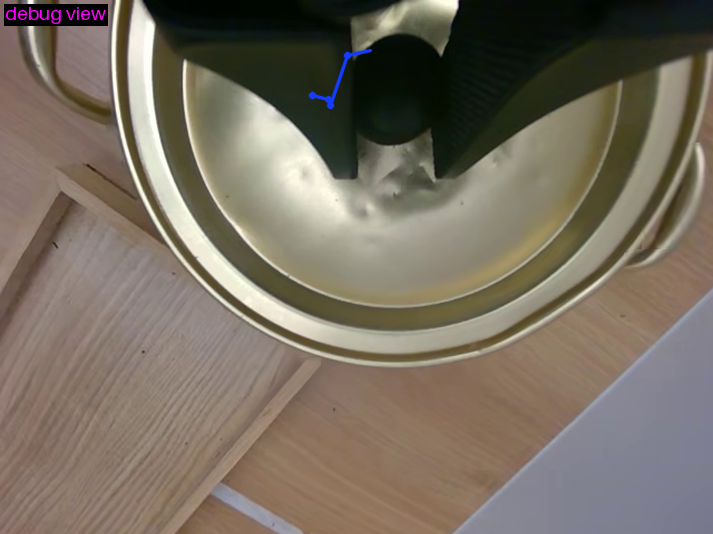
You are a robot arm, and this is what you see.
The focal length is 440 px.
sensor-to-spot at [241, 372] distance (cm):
24.4
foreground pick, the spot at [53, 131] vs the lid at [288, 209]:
lid at [288, 209]
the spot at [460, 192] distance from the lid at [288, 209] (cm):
5.5
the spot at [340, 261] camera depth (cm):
14.4
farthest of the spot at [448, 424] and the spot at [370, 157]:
spot at [448, 424]
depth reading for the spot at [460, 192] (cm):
13.7
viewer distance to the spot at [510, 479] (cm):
26.8
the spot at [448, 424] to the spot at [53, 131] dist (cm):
27.1
